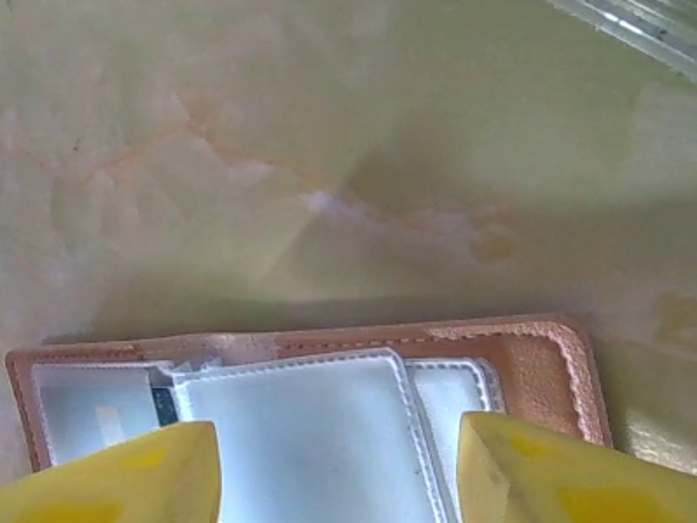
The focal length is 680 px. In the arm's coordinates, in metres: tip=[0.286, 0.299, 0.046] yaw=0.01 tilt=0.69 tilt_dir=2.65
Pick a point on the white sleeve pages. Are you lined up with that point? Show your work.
White sleeve pages: at (303, 460)
Spot straight below the gripper: (441, 371)
Offset right in the image ≈ -0.030 m
Offset up in the image ≈ -0.026 m
Image right, in the arm's axes = (cos(yaw), sin(yaw)) = (cos(0.01), sin(0.01)) = (1.000, 0.010)
Image up, in the arm's axes = (-sin(yaw), cos(yaw)) = (-0.010, 1.000)
Move = offset right × image right + offset up × image up = -0.030 × (1.000, 0.010) + (-0.026) × (-0.010, 1.000) = (-0.030, -0.026) m
Goal = tip + move = (0.286, 0.299) + (-0.030, -0.026) = (0.256, 0.273) m
Distance to move = √((-0.030)² + (-0.026)²) = 0.040 m
Lined up (within 0.02 m)? 0.040 ≥ 0.02, so no
